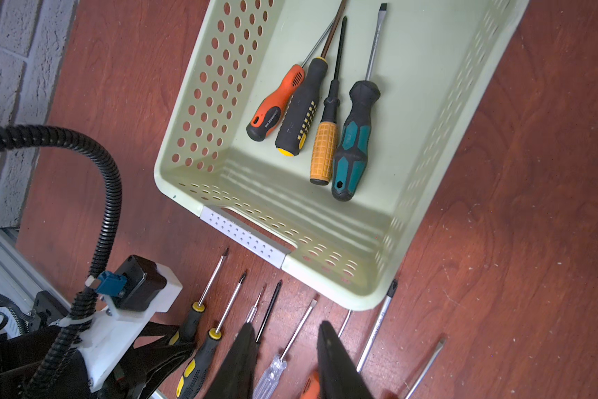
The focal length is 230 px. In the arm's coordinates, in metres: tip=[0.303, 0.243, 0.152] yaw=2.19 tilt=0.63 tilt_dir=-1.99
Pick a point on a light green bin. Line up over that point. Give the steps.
Light green bin: at (326, 259)
Spot straight below the gripper: (323, 296)
Error right in the image ≈ -0.004 m
Error up in the image ≈ 0.017 m
Image right, in the arm's axes = (cos(yaw), sin(yaw)) = (cos(2.19), sin(2.19)) = (-0.580, 0.814)
Image up, in the arm's axes = (-sin(yaw), cos(yaw)) = (-0.814, -0.580)
Move = error right × image right + error up × image up = -0.004 × (-0.580, 0.814) + 0.017 × (-0.814, -0.580) = (-0.012, -0.013) m
Goal = tip + move = (0.303, 0.243) + (-0.012, -0.013) = (0.291, 0.230) m
Distance to move = √((-0.012)² + (-0.013)²) = 0.018 m
Lined up to begin with (within 0.02 m)? 0.018 < 0.02, so yes
